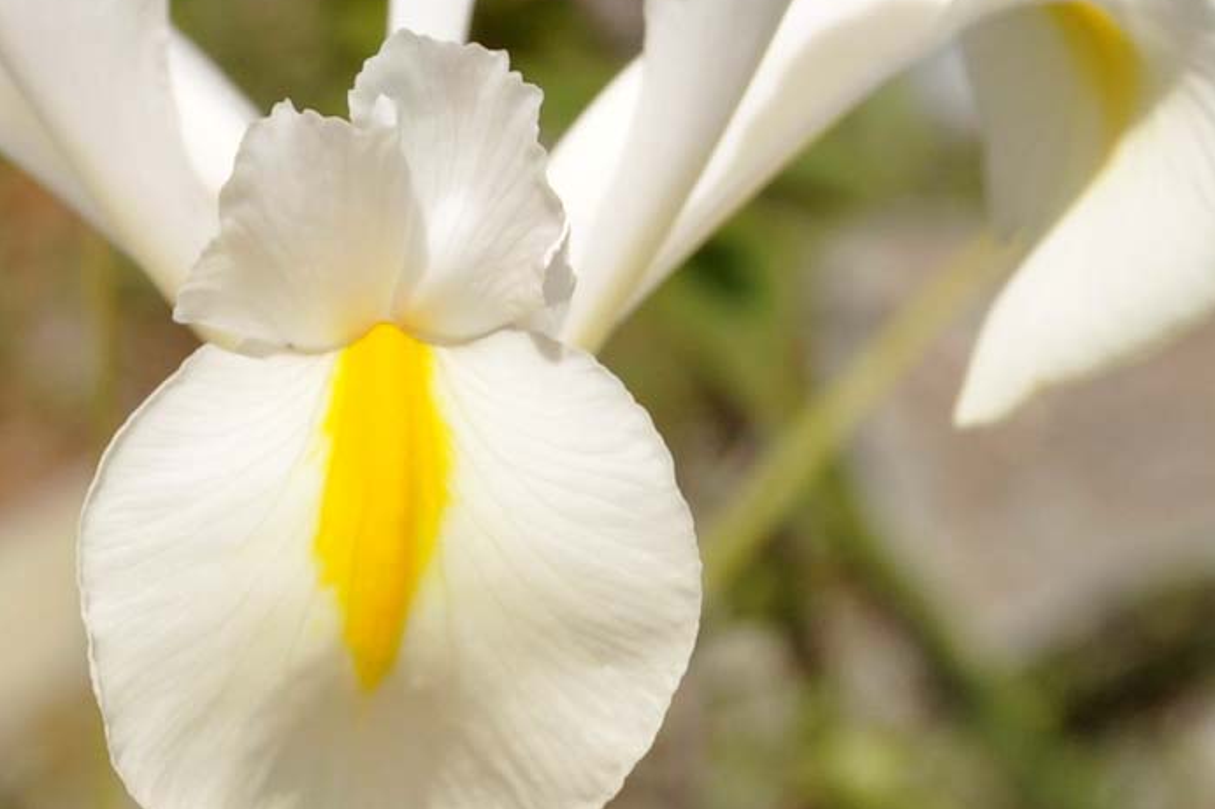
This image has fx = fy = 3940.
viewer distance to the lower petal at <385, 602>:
18.4 centimeters.
